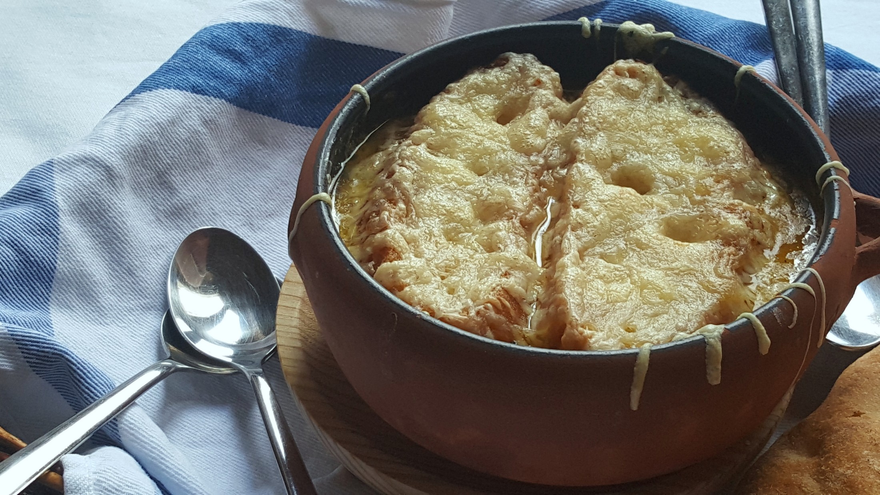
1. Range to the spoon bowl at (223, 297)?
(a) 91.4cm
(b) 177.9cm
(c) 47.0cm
(c)
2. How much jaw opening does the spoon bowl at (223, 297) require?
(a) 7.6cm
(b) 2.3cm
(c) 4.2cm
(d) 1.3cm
(c)
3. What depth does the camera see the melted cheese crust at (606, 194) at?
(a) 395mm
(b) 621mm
(a)
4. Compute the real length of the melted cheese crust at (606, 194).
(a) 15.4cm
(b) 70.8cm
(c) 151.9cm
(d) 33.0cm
(a)
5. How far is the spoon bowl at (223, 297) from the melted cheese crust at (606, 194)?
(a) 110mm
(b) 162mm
(b)
